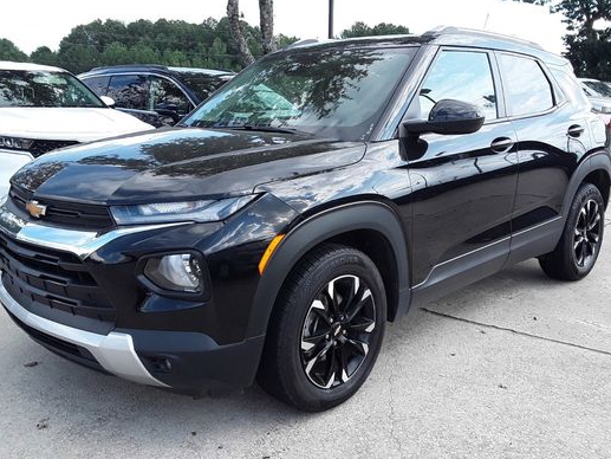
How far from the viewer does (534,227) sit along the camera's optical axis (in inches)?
157

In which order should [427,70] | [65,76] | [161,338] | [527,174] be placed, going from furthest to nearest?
1. [65,76]
2. [527,174]
3. [427,70]
4. [161,338]

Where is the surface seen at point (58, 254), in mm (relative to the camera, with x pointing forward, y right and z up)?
(2376, -997, -103)

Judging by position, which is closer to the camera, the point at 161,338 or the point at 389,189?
the point at 161,338

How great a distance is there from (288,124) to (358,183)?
0.71 metres

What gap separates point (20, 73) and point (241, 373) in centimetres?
595

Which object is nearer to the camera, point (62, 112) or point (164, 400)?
point (164, 400)

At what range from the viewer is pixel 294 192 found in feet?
8.09

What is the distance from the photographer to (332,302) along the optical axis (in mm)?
2670

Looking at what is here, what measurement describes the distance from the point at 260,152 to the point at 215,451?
1323 mm

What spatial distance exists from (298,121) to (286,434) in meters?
1.61

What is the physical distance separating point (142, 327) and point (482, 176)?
2.11m

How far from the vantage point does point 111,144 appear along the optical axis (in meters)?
3.04

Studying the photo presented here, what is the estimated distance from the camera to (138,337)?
2242mm

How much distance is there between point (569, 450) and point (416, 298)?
3.28 feet

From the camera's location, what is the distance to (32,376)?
3140 mm

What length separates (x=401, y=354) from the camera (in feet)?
11.3

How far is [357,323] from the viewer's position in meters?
2.83

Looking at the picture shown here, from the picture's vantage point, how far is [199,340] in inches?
88.7

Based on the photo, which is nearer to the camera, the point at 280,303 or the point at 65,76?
the point at 280,303

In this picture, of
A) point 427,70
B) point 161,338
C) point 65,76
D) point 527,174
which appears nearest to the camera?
point 161,338

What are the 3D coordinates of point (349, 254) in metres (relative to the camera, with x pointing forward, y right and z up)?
(2.66, 0.20, -0.11)

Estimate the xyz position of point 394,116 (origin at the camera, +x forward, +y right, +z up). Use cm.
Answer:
(297, 44, 57)
